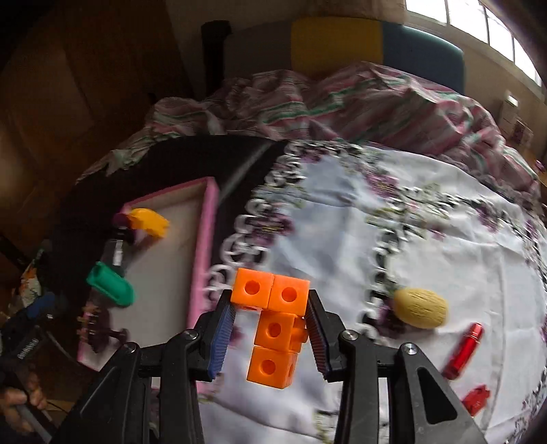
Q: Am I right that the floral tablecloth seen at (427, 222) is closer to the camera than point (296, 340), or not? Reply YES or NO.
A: NO
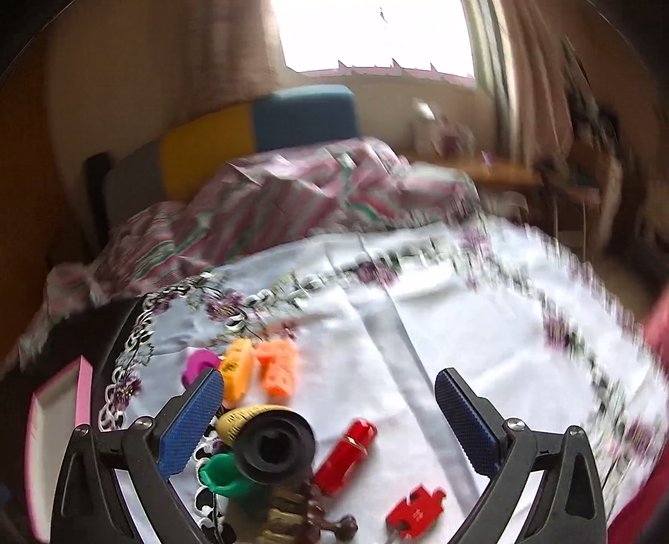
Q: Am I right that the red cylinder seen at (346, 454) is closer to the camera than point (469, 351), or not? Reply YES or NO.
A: YES
